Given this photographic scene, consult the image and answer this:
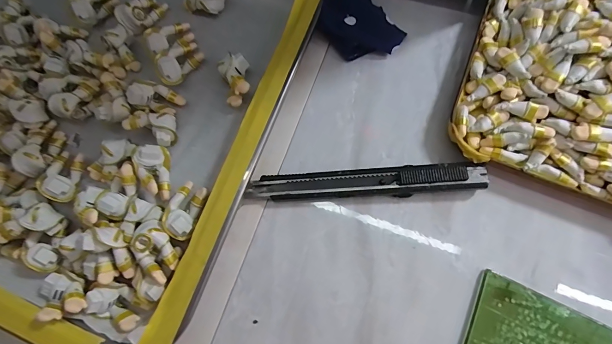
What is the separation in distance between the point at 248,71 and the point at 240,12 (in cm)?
4.9

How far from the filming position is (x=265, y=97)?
182 mm

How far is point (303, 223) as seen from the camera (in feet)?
0.596

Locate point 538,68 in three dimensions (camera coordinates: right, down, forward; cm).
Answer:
(12.6, -5.6, 17.3)

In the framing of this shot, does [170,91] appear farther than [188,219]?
Yes

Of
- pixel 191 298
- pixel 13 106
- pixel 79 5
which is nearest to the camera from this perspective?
pixel 191 298

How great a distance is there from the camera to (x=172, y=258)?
16.7cm

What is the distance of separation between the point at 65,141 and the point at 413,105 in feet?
0.715

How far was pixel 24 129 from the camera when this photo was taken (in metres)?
0.192

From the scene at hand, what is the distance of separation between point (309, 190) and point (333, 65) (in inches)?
3.37

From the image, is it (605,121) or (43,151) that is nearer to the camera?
(605,121)

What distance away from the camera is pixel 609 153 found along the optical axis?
0.155m

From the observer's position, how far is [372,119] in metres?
0.195

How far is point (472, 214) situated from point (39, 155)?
0.249m

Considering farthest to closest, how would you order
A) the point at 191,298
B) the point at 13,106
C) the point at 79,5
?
the point at 79,5
the point at 13,106
the point at 191,298

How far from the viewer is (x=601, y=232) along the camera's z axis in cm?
16.8

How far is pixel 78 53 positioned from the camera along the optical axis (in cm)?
20.2

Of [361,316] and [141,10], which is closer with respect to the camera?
[361,316]

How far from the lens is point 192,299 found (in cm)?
15.6

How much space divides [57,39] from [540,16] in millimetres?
288

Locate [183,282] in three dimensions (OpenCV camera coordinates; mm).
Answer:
(-61, 55, 159)

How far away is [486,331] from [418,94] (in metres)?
0.133

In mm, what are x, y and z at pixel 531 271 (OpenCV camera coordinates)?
(117, 52, 166)
